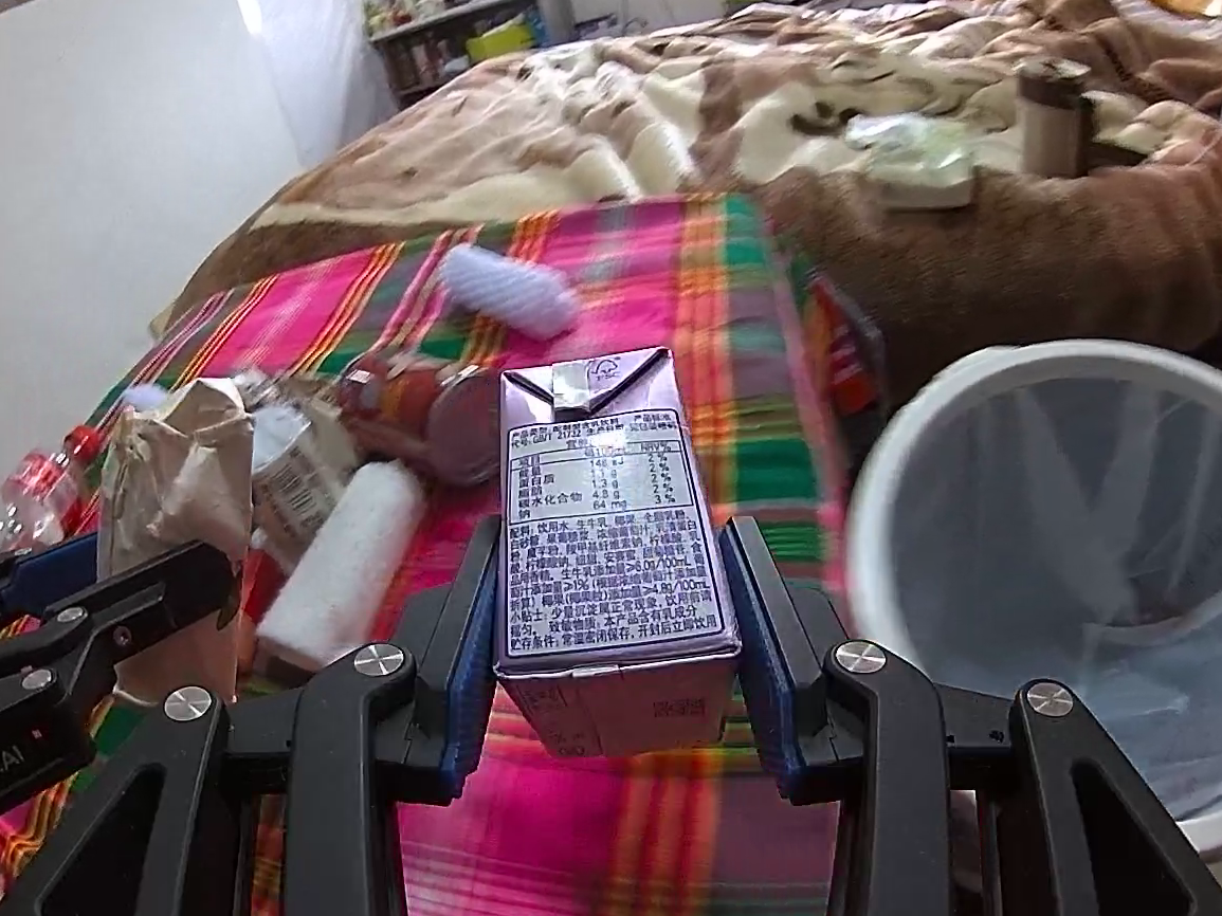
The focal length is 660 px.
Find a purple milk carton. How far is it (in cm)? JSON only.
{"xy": [615, 626], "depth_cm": 8.9}
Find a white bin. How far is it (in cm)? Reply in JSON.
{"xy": [1109, 521], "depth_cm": 27.9}
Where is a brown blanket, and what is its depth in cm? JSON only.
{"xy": [1132, 258], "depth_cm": 46.1}
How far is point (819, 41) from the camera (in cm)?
117.1
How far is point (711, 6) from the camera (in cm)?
232.1
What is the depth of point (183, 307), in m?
0.749
